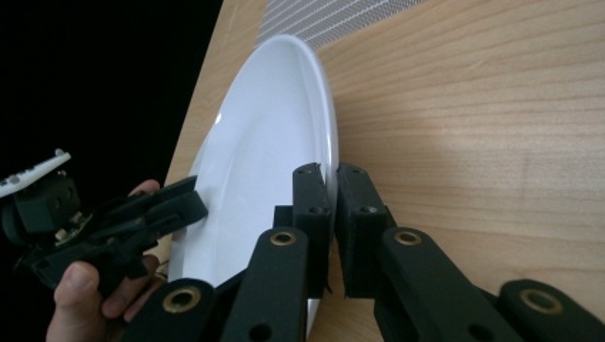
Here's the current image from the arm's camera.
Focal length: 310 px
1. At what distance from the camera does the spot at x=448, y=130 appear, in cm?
13.3
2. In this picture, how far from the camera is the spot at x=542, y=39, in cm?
11.3
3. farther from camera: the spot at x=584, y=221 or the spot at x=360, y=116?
spot at x=360, y=116
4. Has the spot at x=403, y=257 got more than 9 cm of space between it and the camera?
No.
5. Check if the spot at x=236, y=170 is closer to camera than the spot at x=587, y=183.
No.
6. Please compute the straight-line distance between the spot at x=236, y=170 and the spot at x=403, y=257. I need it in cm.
20.2
